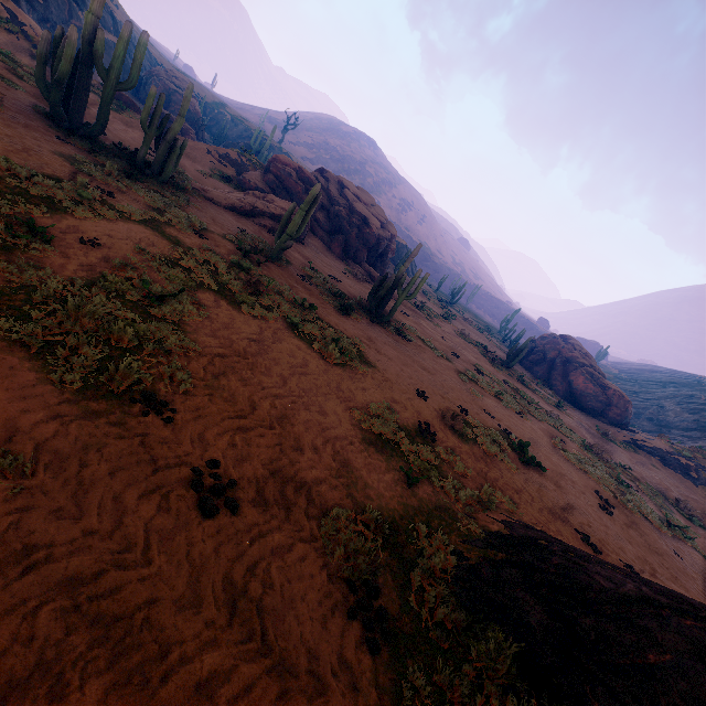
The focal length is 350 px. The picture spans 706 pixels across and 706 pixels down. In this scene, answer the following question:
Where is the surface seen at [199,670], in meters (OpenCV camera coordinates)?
(-1.26, 2.59, 2.88)

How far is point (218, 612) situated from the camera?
332cm

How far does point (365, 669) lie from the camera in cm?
357

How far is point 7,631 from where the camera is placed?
2.49m

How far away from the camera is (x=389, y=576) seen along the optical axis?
479 cm

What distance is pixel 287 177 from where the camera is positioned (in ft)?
81.1

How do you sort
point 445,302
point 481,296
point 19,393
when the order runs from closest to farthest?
point 19,393
point 445,302
point 481,296

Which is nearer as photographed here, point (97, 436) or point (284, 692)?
point (284, 692)

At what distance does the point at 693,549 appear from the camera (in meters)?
14.7

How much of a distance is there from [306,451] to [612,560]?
29.2ft

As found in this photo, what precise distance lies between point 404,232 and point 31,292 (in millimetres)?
72727

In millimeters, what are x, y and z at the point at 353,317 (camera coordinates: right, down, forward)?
(23, -1480, 14570)

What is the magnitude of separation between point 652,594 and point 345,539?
14.1 feet

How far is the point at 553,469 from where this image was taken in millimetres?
12938

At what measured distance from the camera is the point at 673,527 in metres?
14.9

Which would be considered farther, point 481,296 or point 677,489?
point 481,296

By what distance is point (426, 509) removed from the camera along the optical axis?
6488 mm

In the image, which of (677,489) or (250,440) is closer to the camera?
(250,440)

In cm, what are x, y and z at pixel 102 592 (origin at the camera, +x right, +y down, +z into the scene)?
(-211, 202, 297)

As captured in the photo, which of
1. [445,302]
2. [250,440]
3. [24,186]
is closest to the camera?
[250,440]

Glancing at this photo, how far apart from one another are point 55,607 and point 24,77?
75.6 ft

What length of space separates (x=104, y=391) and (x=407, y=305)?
74.5 ft

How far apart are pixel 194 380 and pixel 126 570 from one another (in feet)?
10.1
